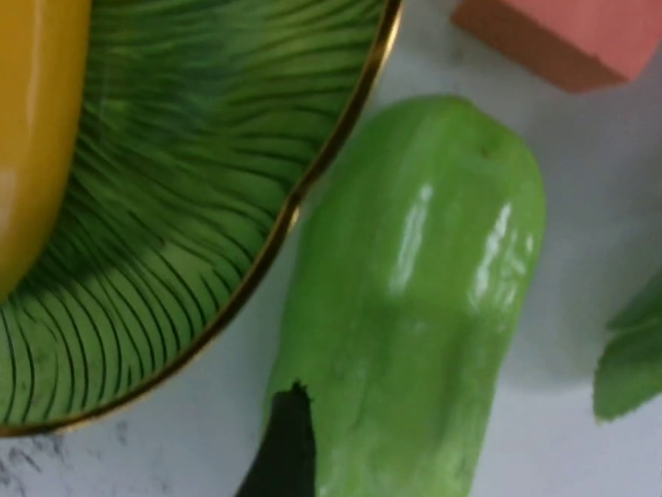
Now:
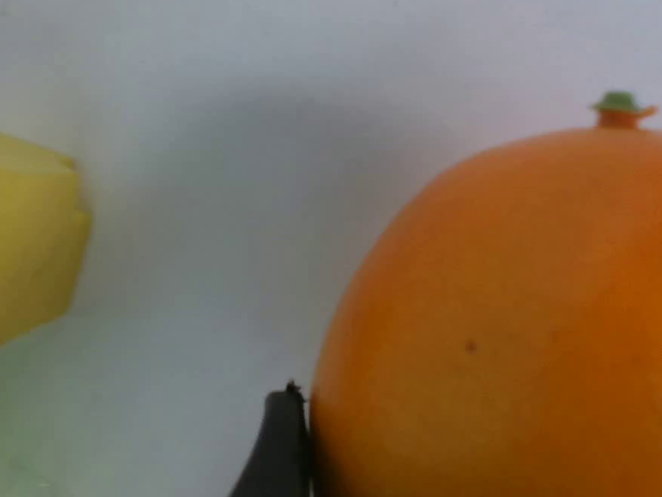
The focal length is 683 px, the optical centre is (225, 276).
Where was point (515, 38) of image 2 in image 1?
out of view
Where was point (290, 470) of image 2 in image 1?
on the gripper
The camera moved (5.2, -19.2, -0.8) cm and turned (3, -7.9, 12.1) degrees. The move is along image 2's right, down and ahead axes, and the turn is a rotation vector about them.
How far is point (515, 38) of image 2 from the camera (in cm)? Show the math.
Same point in image 1: out of view, so can't triangulate
Depth: about 13.2 cm
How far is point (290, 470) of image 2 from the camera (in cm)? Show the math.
Same point in image 1: it moves with the camera, so can't triangulate
Depth: about 9.1 cm
